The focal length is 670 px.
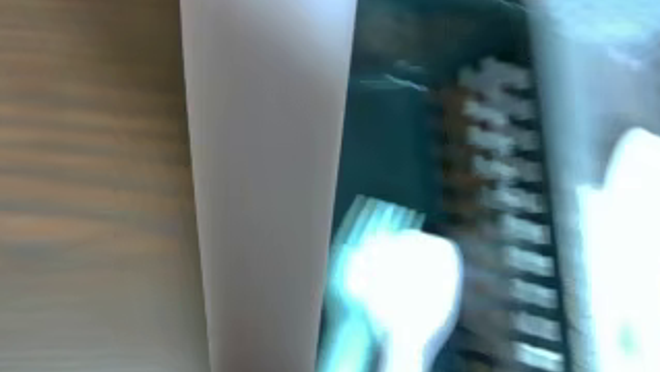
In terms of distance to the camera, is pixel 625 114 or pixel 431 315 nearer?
pixel 431 315

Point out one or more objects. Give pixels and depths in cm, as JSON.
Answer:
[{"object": "white plastic utensil handle", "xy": [265, 83], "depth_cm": 7.6}]

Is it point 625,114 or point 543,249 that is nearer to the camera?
point 543,249

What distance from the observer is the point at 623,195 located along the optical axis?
354 millimetres

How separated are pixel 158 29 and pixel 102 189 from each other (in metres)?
0.078

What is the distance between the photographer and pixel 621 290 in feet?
1.169

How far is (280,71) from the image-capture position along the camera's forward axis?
0.248 ft

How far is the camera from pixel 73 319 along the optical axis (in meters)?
0.280

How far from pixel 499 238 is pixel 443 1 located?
0.097 meters

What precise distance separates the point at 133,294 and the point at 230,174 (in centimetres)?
22.8

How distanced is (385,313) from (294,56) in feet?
0.820

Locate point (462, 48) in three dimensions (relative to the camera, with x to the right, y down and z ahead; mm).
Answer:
(53, -57, 285)

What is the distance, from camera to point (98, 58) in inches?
11.54

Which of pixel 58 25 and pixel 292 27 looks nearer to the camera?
pixel 292 27

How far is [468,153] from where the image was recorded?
29.5cm

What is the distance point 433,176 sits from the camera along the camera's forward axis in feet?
1.053

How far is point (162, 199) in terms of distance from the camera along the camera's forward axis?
0.296 meters

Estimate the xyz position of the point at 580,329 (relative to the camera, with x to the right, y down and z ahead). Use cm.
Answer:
(8.8, 5.1, 25.0)
